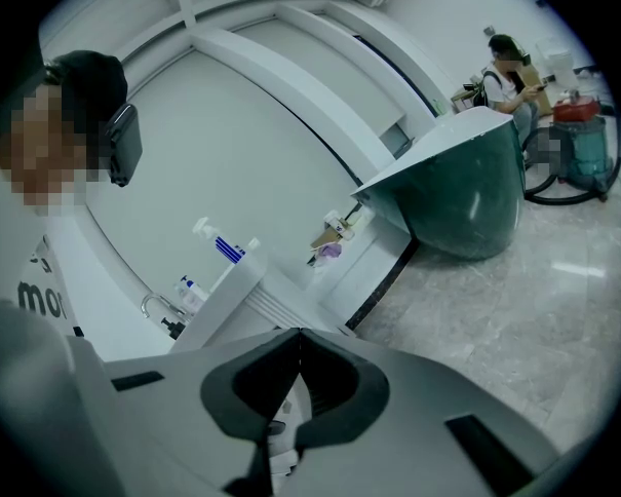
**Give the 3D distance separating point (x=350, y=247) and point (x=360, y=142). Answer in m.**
0.646 meters

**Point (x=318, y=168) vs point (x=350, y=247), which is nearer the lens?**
Point (x=350, y=247)

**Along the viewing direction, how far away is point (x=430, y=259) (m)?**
0.842 meters

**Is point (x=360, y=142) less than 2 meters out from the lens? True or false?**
True

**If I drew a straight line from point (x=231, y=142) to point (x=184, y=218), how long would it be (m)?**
0.544 meters

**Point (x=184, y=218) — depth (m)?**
0.747 meters

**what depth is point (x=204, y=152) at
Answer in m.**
0.740 meters

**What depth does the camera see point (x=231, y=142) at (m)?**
0.784 meters

